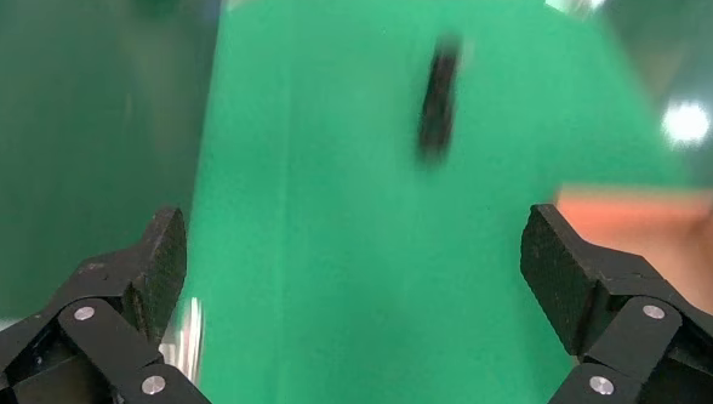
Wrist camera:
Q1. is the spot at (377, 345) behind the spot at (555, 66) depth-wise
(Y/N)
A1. N

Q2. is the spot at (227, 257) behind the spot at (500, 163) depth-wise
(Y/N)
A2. N

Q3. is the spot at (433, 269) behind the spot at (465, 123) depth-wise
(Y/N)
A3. N

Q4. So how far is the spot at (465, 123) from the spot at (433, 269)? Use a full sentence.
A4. The vector from the spot at (465, 123) to the spot at (433, 269) has a length of 208 mm.

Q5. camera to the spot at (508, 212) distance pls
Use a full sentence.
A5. Relative to the camera, the spot at (508, 212) sits at a depth of 577 mm.

